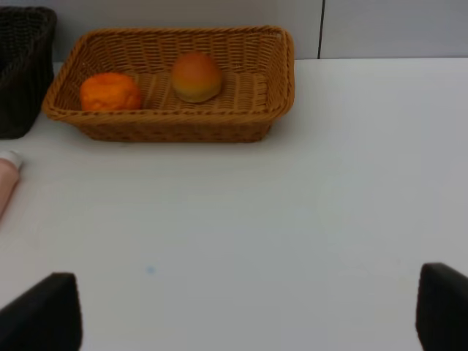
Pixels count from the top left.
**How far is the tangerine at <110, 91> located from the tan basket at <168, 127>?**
About 8.0 centimetres.

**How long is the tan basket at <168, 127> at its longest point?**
About 29.0 centimetres.

